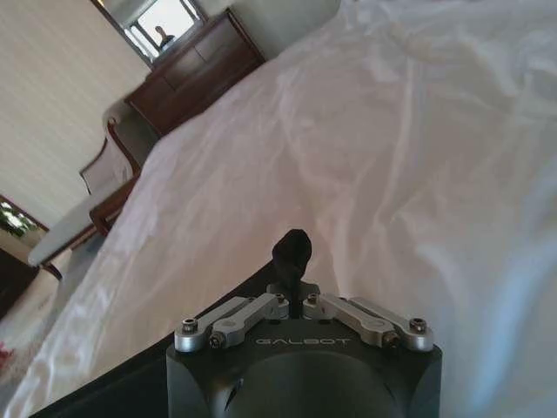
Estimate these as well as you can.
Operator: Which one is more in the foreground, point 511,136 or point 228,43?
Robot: point 511,136
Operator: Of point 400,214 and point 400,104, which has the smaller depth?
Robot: point 400,214
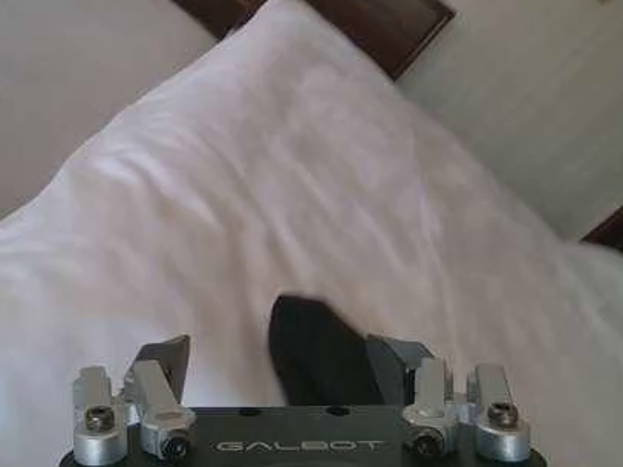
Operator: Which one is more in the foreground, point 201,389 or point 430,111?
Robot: point 201,389
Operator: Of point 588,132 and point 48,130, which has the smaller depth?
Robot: point 48,130
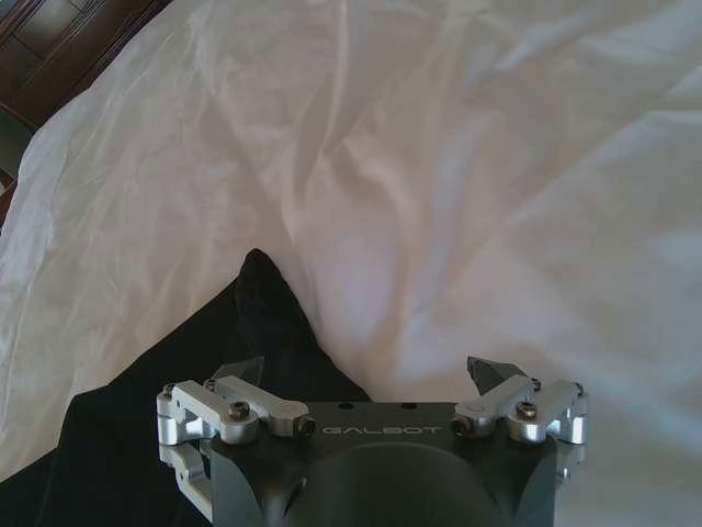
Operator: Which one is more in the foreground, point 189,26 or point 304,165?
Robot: point 304,165
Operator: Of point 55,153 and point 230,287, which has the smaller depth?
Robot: point 230,287
